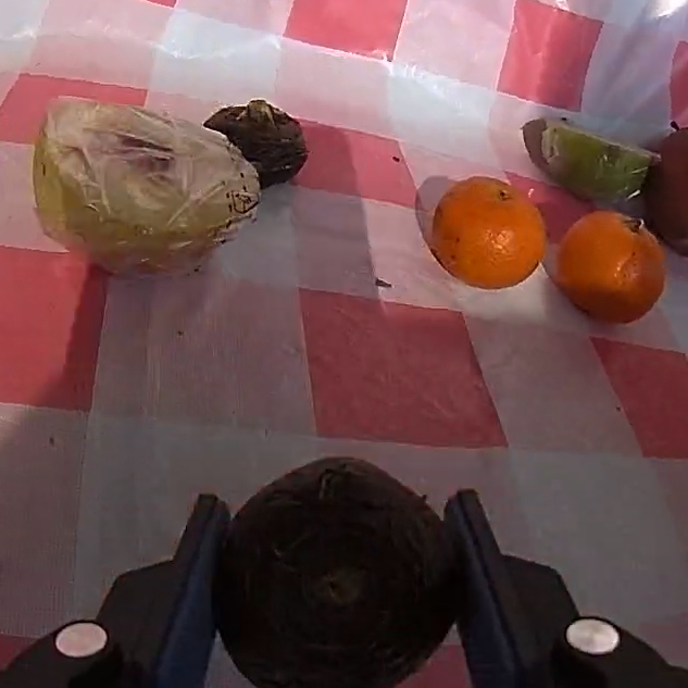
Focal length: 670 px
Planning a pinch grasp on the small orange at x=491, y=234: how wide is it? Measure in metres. approx. 0.042 m
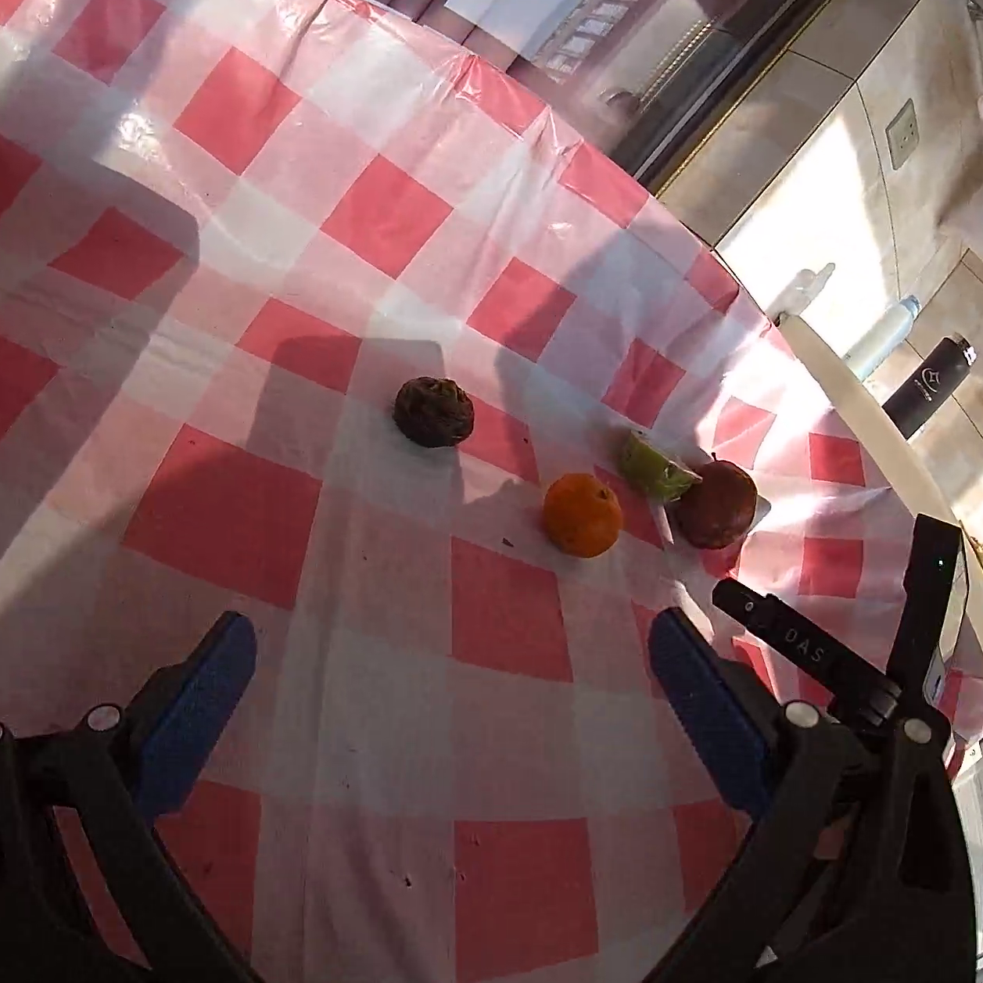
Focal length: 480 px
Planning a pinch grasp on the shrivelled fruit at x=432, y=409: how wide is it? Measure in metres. approx. 0.039 m
